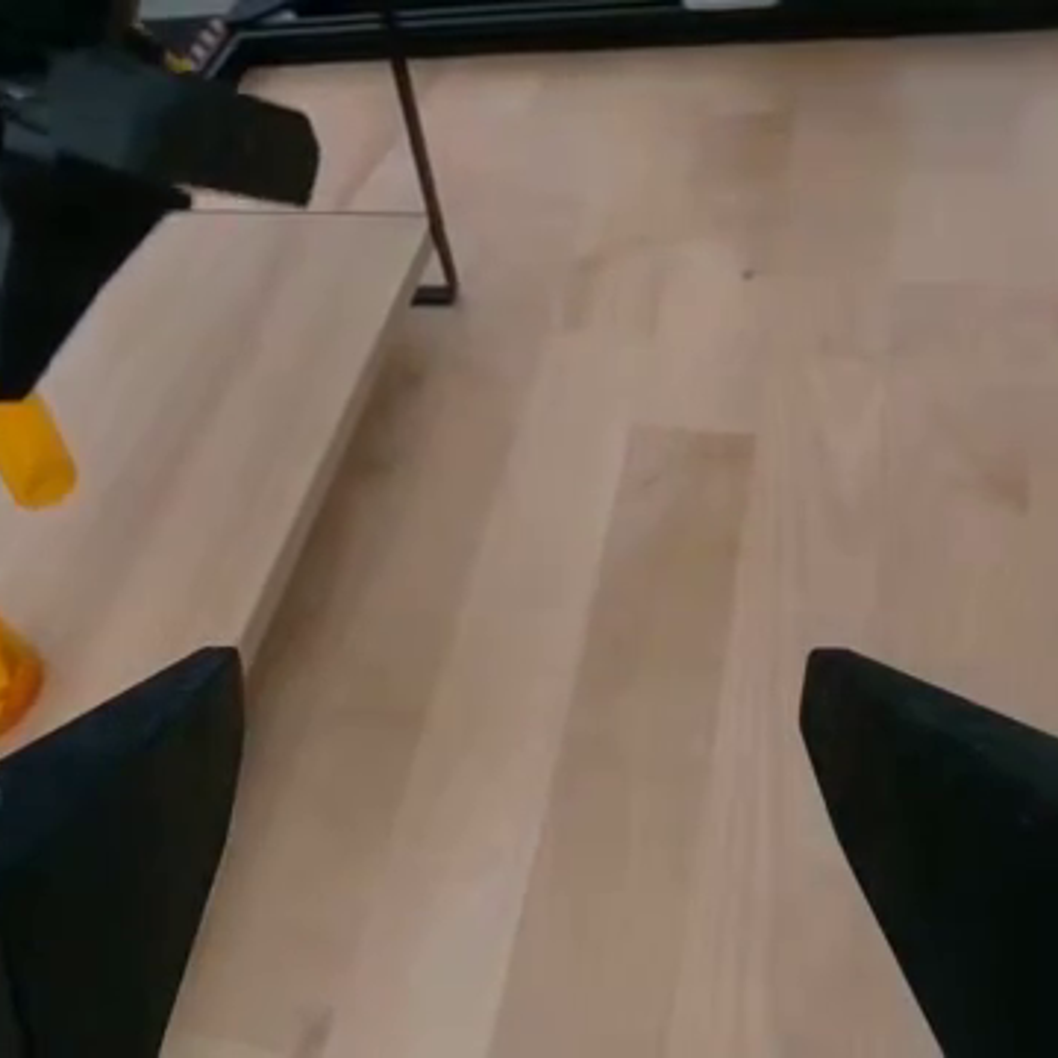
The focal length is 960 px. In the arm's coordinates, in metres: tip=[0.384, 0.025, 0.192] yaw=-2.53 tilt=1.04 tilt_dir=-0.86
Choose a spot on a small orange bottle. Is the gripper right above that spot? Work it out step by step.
Small orange bottle: at (19, 439)
Going straight down, the gripper lands at: (600, 1055)
Offset right in the image ≈ -0.155 m
Offset up in the image ≈ 0.155 m
Image right, in the arm's axes = (cos(yaw), sin(yaw)) = (cos(-2.53), sin(-2.53)) = (-0.819, -0.574)
Image up, in the arm's axes = (-sin(yaw), cos(yaw)) = (0.574, -0.819)
Move = offset right × image right + offset up × image up = -0.155 × (-0.819, -0.574) + 0.155 × (0.574, -0.819) = (0.216, -0.038) m
Target = tip + move = (0.384, 0.025) + (0.216, -0.038) = (0.600, -0.013) m
Length of the move = √(0.216² + (-0.038)²) = 0.219 m
Lined up (within 0.02 m)? 0.219 ≥ 0.02, so no
